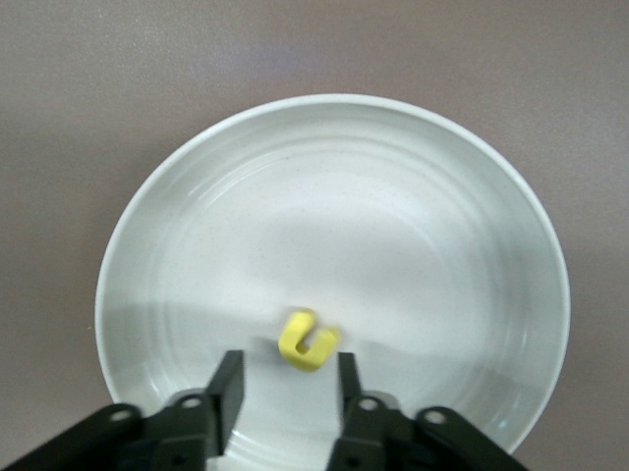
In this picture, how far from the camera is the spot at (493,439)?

About 17.6 centimeters.

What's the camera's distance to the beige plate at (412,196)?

The camera is 16.4 centimeters from the beige plate at (412,196).

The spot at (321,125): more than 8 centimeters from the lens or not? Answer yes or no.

Yes

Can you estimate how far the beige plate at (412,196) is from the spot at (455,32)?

approx 7.0 centimeters

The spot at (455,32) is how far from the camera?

I'd say 15.7 centimeters.

